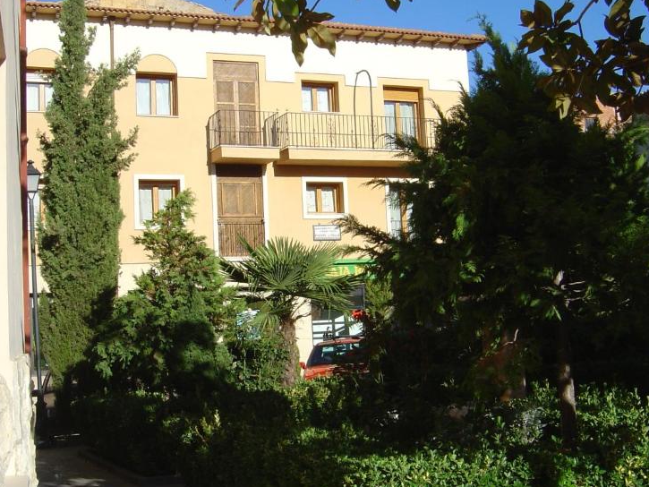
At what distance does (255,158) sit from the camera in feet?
77.1

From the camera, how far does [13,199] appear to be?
435 centimetres

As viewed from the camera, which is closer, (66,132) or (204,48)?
(66,132)

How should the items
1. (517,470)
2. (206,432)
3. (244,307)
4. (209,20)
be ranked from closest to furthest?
(517,470) → (206,432) → (244,307) → (209,20)

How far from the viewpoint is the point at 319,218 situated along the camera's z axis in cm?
2452

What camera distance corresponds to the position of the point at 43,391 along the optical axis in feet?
58.0

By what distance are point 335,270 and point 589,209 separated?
776cm

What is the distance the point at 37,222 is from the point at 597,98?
591 inches

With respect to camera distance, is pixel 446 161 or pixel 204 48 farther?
pixel 204 48

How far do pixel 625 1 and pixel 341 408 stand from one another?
17.3ft

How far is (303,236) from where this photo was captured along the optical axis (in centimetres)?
2420

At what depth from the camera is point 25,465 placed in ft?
13.2

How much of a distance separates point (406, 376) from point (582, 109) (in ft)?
13.4

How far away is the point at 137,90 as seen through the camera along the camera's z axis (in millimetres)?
23229

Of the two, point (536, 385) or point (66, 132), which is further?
point (66, 132)

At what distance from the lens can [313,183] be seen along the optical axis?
24643 mm

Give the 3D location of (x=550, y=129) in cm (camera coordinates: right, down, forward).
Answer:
(195, -98, 743)

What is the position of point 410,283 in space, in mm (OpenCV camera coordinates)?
(752, 348, 7624)

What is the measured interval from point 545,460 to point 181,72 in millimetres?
19039

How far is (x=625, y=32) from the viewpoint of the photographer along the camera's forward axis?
645cm

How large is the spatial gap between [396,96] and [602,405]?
17625mm

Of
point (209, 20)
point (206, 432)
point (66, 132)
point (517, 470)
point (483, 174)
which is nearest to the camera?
point (517, 470)

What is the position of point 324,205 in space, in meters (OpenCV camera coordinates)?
(0.00, -1.10, 24.93)
